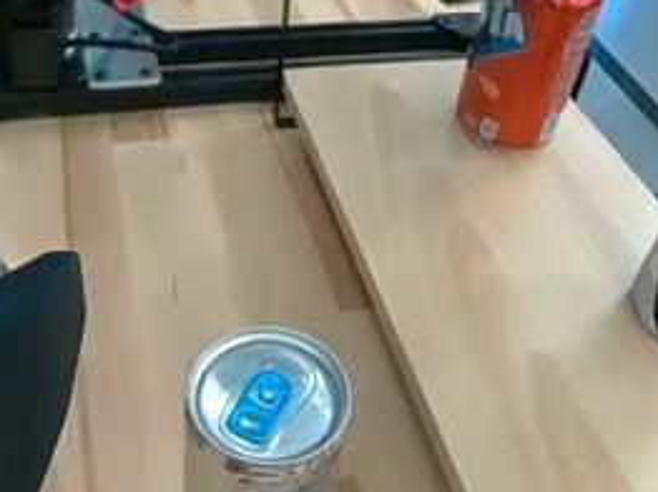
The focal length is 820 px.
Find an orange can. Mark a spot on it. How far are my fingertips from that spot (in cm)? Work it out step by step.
Where the fingertips would meet: pixel (392, 295), depth ≈ 10.9 cm
Orange can: pixel (528, 51), depth ≈ 49.2 cm
Forward = object depth − fingertip depth = 49.2 − 10.9 = 38.3 cm
Right of the fingertips ≈ 11.9 cm
Down from the fingertips ≈ -8.1 cm
Total distance = √(forward² + right² + down²) = √(38.3² + 11.9² + (-8.1)²) = 40.9 cm
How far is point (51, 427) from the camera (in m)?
0.095
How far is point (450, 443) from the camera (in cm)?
35.2
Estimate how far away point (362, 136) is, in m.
0.515
